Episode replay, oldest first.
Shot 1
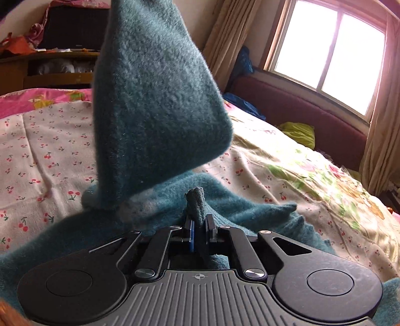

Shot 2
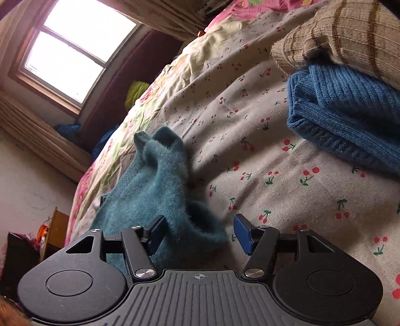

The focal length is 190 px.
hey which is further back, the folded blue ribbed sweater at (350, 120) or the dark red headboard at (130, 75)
dark red headboard
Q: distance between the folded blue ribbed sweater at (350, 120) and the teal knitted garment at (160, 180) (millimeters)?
187
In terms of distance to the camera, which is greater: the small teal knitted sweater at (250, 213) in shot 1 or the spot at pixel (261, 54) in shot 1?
spot at pixel (261, 54) in shot 1
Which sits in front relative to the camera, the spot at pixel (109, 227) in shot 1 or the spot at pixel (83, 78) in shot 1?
spot at pixel (109, 227) in shot 1
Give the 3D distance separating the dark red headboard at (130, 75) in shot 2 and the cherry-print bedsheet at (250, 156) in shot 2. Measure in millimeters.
1969
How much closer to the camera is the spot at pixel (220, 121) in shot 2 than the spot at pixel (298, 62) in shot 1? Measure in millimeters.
1469
